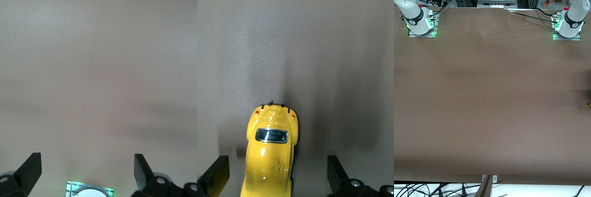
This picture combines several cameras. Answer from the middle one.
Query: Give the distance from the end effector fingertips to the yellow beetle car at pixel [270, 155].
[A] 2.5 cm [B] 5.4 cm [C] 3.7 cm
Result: [C] 3.7 cm
